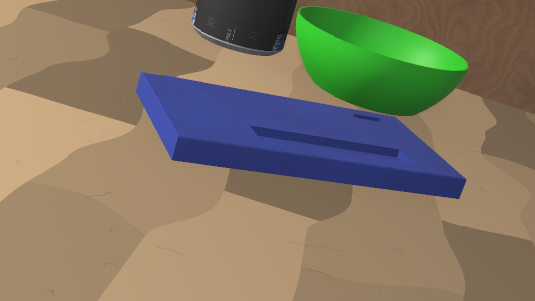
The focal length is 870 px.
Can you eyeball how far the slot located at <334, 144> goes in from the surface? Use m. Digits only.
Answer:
0.004
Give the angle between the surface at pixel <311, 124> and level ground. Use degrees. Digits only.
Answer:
0
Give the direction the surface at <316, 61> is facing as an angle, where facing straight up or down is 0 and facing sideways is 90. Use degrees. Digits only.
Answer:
61
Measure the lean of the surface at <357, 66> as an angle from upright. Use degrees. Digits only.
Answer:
18
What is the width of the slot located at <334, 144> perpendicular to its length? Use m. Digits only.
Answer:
0.017
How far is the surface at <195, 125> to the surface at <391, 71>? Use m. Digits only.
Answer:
0.166
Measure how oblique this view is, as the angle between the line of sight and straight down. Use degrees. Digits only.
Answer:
71
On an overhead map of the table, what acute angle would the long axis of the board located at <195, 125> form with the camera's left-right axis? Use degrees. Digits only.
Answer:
19
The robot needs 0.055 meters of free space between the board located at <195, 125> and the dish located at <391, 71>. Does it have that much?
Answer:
No
